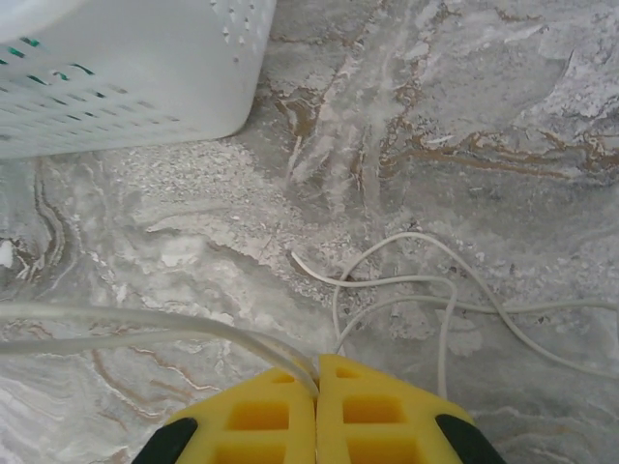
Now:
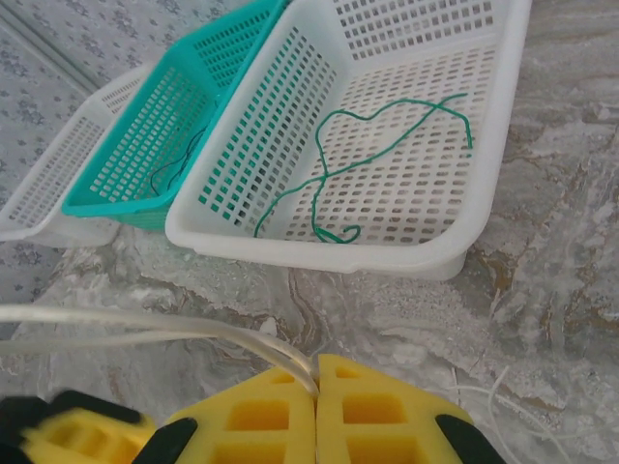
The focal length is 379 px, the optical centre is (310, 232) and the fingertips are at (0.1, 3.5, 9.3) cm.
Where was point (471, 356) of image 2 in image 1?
[262, 235]
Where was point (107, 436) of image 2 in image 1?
out of view
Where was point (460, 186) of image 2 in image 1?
[249, 11]
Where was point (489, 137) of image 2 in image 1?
out of view
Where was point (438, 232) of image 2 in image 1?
[223, 75]
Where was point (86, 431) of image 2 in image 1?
out of view
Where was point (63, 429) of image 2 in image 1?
out of view
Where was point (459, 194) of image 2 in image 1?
[247, 22]
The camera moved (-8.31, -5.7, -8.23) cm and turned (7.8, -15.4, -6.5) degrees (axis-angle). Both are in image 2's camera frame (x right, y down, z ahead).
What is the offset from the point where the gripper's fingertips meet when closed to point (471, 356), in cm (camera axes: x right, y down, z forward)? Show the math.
Same point in image 1: (262, 235)
Lens distortion: small
Without the rotation = (262, 235) rotated by (-7.8, 15.4, 6.5) degrees = (361, 288)
Parallax in x = 361 - 471 = -110 px
Pixels from centre = 361 - 310 = 51 px
Depth = (focal length * move right - pixels from centre * move ahead) / parallax = (379 * (-8.31) - 51 * (-8.23)) / (-110) = (-3149.49 - (-419.73)) / (-110) = -2729.76 / (-110) = 24.8 cm
Right of the camera = (x - centre x) * depth / focal length = (471 - 310) * 24.8 / 379 = 10.5 cm
Down from the camera = (y - centre y) * depth / focal length = (356 - 232) * 24.8 / 379 = 8.1 cm
From the fingertips = (right, down, depth) - fingertips = (10.5, 8.1, 24.8) - (0.1, 3.5, 9.3) = (10.4, 4.6, 15.5) cm
If I closed now, would that point be between the fingertips? no
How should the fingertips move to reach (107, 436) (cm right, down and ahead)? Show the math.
Same point in image 1: out of view, so can't triangulate
Depth: about 14.8 cm
Right of the camera: about -8.0 cm
Down from the camera: about 8.1 cm
From the fingertips = (right, down, depth) - fingertips = (-8.0, 8.1, 14.8) - (0.1, 3.5, 9.3) = (-8.1, 4.6, 5.5) cm
If I closed now, would that point be between the fingertips? no
